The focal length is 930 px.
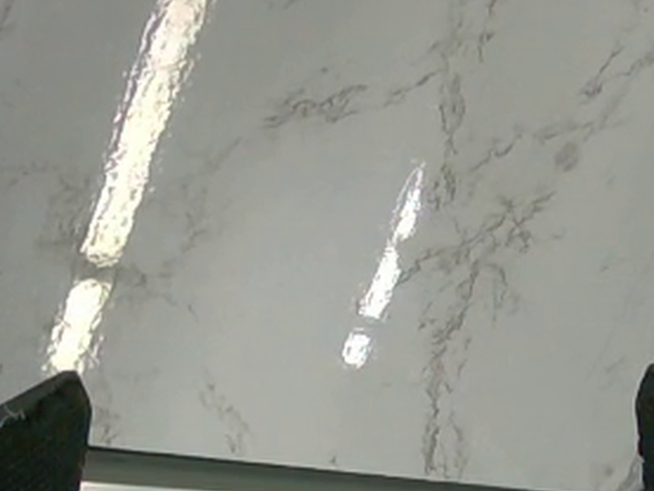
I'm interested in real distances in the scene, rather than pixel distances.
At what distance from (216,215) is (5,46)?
0.305ft

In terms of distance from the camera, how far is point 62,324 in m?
0.334

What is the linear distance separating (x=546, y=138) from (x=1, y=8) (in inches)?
8.64

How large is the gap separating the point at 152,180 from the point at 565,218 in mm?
189

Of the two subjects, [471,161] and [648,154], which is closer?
[471,161]

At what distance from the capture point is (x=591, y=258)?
0.429 metres

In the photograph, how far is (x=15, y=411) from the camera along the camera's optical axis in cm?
12.6

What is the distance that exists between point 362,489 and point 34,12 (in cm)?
25.5

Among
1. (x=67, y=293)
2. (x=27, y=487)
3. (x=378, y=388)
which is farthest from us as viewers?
(x=378, y=388)

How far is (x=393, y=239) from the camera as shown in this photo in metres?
0.378

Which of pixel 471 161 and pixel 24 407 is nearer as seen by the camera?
pixel 24 407

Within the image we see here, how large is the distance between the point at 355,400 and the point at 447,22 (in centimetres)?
16.5

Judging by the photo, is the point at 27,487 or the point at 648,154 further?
the point at 648,154

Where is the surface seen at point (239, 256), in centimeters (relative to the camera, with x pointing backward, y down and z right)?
(-35.2, 0.4, -3.3)

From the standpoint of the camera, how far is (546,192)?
1.317 feet

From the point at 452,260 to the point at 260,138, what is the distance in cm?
10.8

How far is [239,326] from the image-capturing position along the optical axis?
14.35 inches

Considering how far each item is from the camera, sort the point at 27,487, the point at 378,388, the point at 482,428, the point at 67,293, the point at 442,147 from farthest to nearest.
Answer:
1. the point at 482,428
2. the point at 378,388
3. the point at 442,147
4. the point at 67,293
5. the point at 27,487

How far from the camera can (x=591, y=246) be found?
426 millimetres

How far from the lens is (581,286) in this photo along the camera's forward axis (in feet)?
1.424

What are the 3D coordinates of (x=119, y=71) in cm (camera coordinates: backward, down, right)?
(-30.6, -5.6, -6.7)

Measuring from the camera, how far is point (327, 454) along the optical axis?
0.411 metres

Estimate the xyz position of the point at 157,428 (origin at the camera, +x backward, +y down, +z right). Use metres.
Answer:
(-0.368, 0.073, -0.067)
